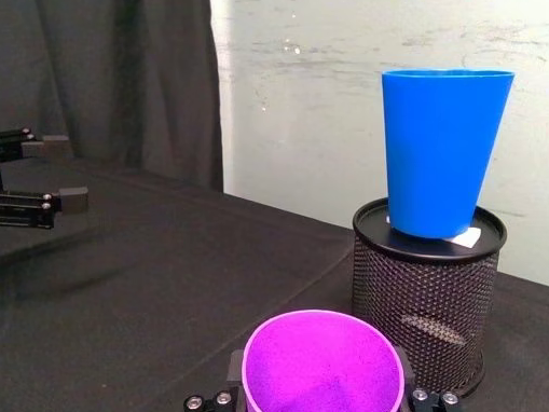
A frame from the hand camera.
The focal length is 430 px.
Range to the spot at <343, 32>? 74.0 cm
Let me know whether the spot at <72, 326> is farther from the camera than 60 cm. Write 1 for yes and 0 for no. 0
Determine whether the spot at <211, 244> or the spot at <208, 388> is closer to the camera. the spot at <208, 388>
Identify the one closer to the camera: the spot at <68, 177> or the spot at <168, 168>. the spot at <68, 177>
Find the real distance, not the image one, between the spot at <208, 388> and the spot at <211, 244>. 21.1 cm
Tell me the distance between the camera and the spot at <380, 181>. 77.5 cm
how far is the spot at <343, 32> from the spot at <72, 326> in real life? 63.5 cm
